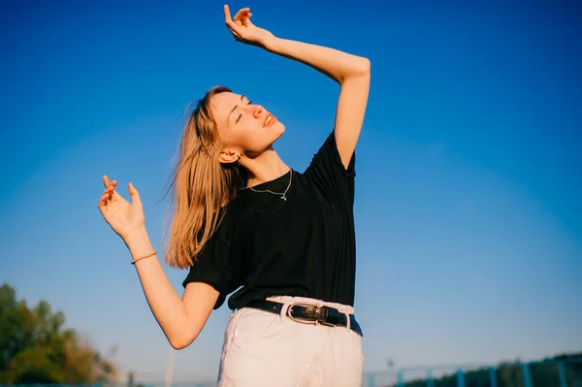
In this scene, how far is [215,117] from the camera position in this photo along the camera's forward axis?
10.4 ft

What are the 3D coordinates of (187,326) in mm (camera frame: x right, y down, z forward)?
(-516, 664, 2523)

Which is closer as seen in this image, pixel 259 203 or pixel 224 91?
pixel 259 203

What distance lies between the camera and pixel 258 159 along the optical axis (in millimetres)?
3135

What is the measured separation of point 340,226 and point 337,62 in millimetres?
890

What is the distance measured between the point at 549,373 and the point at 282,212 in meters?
15.0

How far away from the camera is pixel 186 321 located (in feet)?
8.30

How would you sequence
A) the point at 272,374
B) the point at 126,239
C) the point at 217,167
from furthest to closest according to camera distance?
1. the point at 217,167
2. the point at 126,239
3. the point at 272,374

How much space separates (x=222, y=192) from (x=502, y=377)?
16.1 metres

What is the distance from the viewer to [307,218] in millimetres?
2629

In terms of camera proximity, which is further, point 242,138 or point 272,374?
point 242,138

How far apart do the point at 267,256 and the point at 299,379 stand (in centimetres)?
61

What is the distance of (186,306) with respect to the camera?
2.58 m

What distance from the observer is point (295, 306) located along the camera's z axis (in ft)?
7.63

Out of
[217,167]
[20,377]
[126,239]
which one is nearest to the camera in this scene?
[126,239]

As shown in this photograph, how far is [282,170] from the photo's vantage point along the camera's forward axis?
3070 mm

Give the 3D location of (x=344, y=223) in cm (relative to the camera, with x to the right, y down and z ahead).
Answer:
(29, 16, 275)

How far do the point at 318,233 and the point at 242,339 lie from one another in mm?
651

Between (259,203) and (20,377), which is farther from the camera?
(20,377)

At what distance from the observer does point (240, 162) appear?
320cm

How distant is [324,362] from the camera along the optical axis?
2236 millimetres

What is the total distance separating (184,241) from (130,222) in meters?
0.34

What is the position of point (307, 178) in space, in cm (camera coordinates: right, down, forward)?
(9, -9, 297)
